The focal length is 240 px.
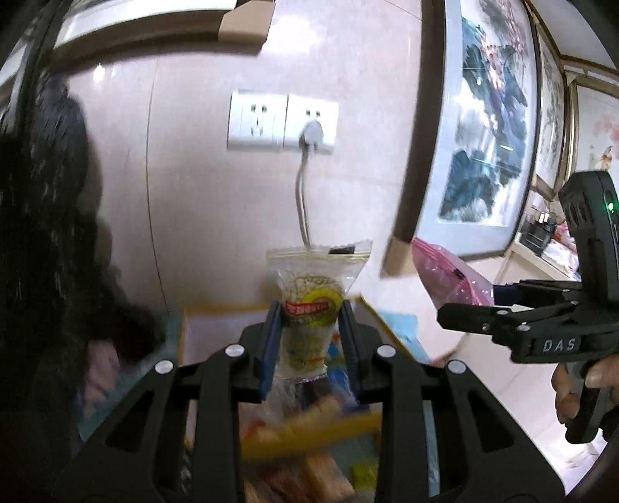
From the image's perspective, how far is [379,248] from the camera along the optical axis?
1.675 feet

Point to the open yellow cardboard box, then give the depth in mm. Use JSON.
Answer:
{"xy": [310, 430], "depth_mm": 201}

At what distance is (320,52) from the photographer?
0.29 m

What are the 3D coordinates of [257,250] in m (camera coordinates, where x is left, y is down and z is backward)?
(0.090, 0.006, -0.417)

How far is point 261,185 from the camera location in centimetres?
36.9

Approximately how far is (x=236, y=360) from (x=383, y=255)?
1.609 feet

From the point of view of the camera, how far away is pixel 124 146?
10.27 inches

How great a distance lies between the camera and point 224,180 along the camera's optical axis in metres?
0.34

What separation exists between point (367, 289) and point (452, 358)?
1.04 meters

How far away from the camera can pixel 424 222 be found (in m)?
0.47

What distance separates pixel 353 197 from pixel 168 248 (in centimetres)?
34.5

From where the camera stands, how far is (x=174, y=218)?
0.34 meters

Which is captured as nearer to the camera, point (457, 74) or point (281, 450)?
point (281, 450)

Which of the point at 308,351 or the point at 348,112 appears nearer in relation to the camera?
the point at 308,351

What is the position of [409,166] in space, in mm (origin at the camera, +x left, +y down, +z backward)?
(-206, -164, -434)

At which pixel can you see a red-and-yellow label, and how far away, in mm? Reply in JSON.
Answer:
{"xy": [312, 310], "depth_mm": 111}

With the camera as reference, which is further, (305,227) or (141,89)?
(305,227)

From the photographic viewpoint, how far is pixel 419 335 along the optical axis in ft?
2.58

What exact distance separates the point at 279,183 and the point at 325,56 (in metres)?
0.23
